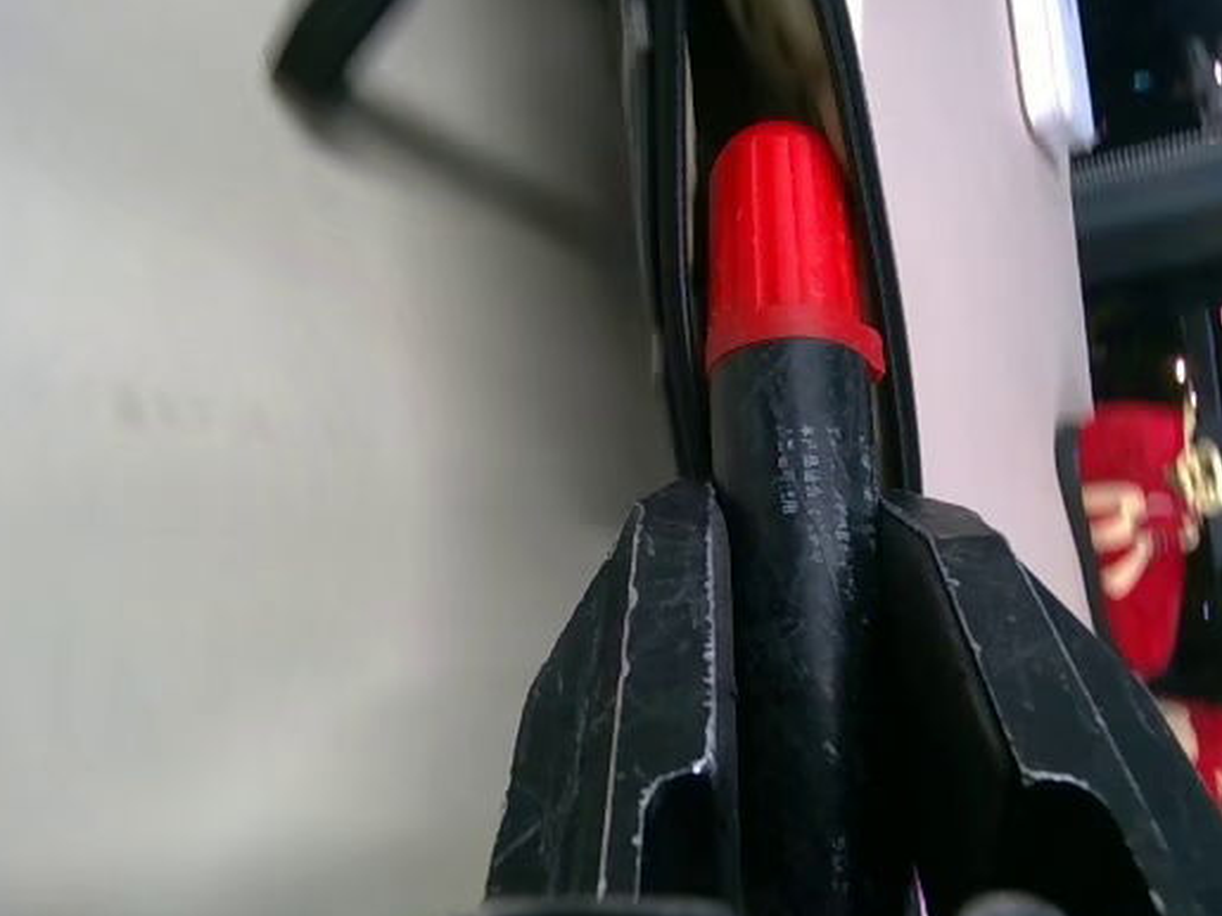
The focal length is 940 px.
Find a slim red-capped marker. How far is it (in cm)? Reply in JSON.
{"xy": [786, 316], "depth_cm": 9.9}
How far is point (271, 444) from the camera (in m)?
0.12
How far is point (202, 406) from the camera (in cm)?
11.6
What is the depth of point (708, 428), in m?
0.11
